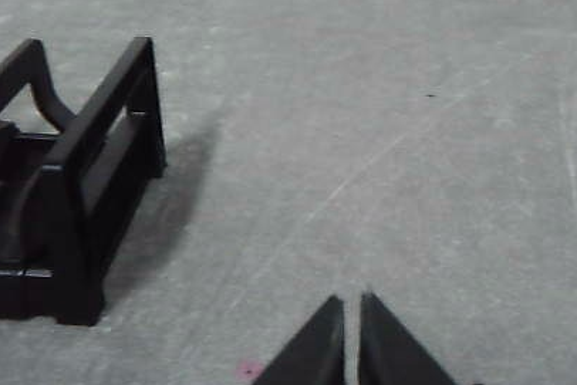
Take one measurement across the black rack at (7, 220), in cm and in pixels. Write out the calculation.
Physical size: about 12.9 cm
Edge pixels: (21, 318), (25, 42)
Apparent size = sqrt((25 - 21)^2 + (318 - 42)^2) = 276 px
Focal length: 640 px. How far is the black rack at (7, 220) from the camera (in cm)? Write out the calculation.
Distance from the camera = focal length * physical size / apparent size = 640 * 12.9 / 276 = 29.9 cm
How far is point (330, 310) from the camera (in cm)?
11.2
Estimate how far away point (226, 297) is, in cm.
28.3
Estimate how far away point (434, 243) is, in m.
0.323
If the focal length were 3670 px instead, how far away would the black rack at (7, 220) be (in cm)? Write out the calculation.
Distance from the camera = focal length * physical size / apparent size = 3670 * 12.9 / 276 = 171.5 cm
